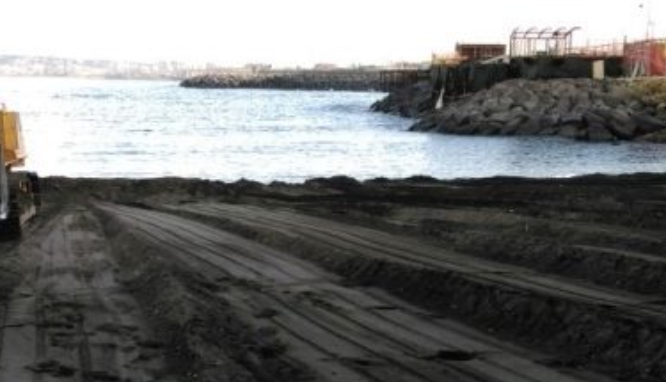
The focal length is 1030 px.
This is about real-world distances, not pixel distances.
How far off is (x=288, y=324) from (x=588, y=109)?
4164 centimetres

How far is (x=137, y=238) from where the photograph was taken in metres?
14.2

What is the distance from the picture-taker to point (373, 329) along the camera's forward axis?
8.68m

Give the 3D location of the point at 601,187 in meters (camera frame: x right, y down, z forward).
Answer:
(5.49, -0.06, 21.33)

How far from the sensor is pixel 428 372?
7278mm

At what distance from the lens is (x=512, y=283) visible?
405 inches

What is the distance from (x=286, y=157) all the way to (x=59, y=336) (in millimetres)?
31400

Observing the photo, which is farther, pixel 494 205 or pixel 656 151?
pixel 656 151

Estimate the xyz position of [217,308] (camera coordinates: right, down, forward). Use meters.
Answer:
(-1.07, 1.08, 9.42)

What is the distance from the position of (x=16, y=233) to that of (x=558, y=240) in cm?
736

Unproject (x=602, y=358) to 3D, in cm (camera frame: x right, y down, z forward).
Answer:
(202, 126, 774)

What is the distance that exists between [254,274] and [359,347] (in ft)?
11.9

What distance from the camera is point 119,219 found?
55.1 feet

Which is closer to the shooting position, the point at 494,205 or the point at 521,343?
the point at 521,343

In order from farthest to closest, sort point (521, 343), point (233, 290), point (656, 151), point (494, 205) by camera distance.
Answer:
1. point (656, 151)
2. point (494, 205)
3. point (233, 290)
4. point (521, 343)

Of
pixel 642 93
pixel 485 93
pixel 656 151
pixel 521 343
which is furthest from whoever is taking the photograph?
pixel 485 93

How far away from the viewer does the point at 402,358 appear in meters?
7.69

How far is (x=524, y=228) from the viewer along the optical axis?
14.5 metres

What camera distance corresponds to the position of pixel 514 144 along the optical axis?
145 feet

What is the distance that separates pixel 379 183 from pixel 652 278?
1427 centimetres

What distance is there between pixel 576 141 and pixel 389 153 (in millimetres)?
9448

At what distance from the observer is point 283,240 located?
14.1 meters

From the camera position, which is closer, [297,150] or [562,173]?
[562,173]
